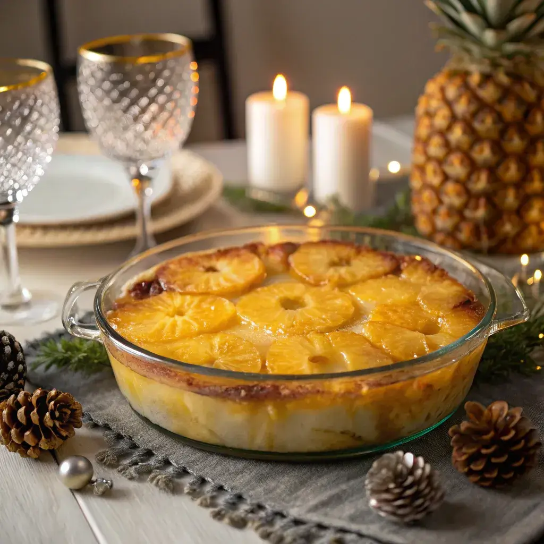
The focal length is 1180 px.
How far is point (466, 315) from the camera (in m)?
0.78
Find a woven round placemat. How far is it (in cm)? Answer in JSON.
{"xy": [163, 214], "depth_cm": 104.6}
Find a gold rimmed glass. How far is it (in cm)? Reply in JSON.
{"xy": [139, 105], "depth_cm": 95.5}
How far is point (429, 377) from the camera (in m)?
0.71
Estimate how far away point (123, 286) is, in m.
0.84
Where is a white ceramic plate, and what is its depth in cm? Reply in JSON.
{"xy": [85, 192], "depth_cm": 108.8}
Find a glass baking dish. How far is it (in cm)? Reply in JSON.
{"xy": [297, 399], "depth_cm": 69.0}
